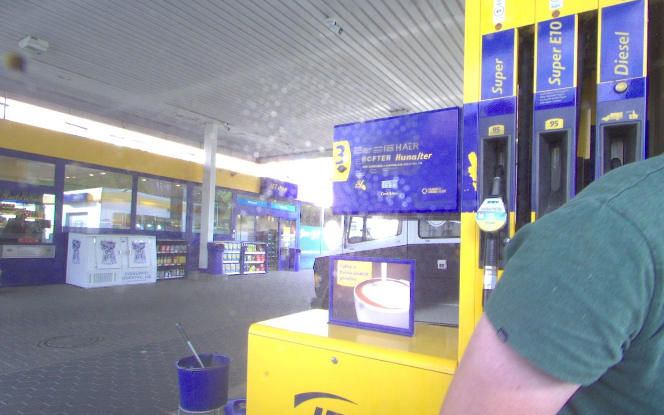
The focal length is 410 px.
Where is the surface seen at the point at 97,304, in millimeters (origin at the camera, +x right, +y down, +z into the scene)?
(-4483, 1782, 7683)

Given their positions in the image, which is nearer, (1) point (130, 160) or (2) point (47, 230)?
(2) point (47, 230)

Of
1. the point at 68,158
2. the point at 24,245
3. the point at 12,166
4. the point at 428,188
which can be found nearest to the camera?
the point at 428,188

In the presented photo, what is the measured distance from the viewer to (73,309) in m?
7.14

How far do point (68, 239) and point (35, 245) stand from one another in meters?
0.70

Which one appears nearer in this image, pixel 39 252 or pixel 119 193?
pixel 39 252

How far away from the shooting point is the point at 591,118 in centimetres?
107

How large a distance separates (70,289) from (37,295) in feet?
2.79

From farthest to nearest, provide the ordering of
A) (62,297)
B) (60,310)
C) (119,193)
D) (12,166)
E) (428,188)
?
(119,193)
(12,166)
(62,297)
(60,310)
(428,188)

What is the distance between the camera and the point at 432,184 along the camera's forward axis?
126cm

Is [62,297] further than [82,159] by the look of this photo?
No

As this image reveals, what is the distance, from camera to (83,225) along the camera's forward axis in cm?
1066

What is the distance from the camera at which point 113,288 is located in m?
9.46

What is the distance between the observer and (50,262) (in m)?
9.45

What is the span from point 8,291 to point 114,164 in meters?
3.87

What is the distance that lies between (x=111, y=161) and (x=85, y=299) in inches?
158

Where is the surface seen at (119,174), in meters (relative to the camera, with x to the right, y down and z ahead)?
(-6.07, -0.90, 11.66)

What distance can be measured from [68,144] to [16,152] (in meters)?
1.05

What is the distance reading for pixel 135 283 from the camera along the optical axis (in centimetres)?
1025

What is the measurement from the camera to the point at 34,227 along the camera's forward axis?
11.2 metres

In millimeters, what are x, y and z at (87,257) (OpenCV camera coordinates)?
(-5606, 1121, 9286)

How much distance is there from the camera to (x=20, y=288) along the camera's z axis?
8.60m

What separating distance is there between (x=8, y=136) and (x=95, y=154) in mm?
1822
